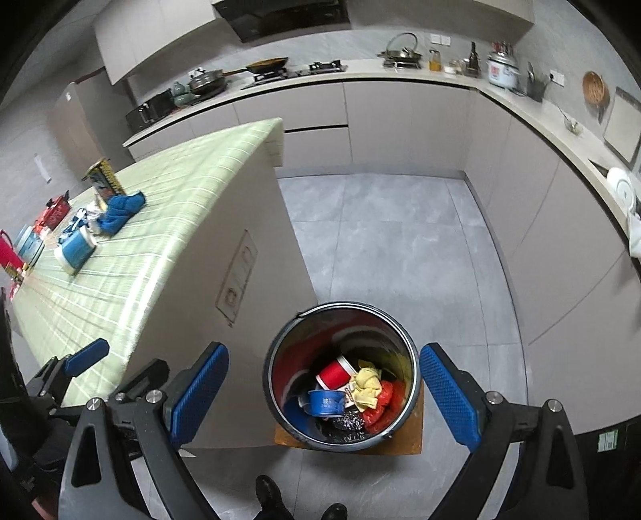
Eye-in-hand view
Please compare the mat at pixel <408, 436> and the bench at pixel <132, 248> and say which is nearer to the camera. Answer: bench
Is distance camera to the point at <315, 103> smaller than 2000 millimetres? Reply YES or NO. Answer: YES
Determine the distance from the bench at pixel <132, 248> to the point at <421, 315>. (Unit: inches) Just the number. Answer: 43.6
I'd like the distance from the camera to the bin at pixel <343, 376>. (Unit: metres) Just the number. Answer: 0.521
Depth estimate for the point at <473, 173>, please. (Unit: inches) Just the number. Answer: 53.3
